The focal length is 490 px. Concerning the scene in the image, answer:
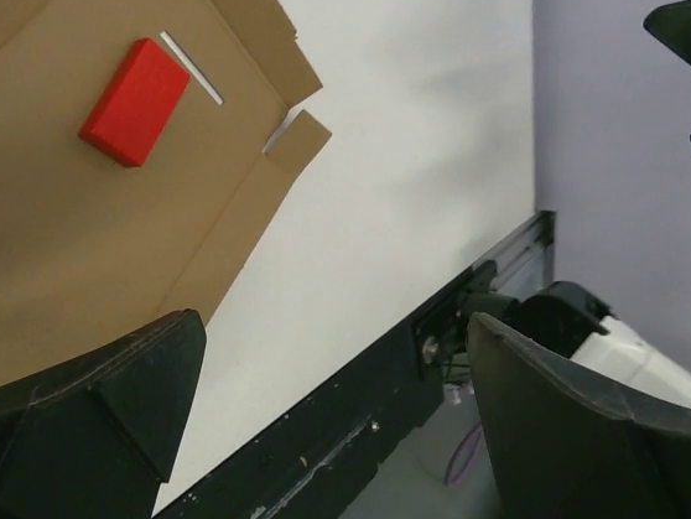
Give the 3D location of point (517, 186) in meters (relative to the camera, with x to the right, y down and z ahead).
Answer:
(0.236, -0.100, 0.666)

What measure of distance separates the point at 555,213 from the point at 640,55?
24.0 centimetres

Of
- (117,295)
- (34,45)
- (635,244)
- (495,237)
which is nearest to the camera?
(34,45)

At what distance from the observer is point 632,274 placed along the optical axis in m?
0.711

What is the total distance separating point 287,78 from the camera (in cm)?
31.3

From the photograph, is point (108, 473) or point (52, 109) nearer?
point (108, 473)

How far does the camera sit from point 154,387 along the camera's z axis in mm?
113

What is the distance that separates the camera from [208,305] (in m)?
0.292

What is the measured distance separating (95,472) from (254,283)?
242 millimetres

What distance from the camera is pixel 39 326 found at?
0.229 metres

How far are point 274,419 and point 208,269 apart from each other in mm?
133

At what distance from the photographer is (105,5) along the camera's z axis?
0.235 m

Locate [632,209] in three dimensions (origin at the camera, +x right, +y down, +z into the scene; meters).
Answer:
(0.408, -0.070, 0.682)

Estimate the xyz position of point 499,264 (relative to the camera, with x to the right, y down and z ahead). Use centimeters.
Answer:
(20.6, 0.7, 64.6)

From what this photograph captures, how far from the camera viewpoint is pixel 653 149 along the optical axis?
642 millimetres

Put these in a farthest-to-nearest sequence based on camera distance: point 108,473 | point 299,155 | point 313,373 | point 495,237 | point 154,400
1. point 495,237
2. point 313,373
3. point 299,155
4. point 154,400
5. point 108,473

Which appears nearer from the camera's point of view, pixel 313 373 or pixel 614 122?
pixel 313 373

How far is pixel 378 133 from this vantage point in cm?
41.2

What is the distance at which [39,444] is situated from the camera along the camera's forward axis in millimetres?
72

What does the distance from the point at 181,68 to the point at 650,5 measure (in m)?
0.612

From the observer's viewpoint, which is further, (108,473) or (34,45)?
(34,45)

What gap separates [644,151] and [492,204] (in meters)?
0.236

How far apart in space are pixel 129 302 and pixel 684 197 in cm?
69.0
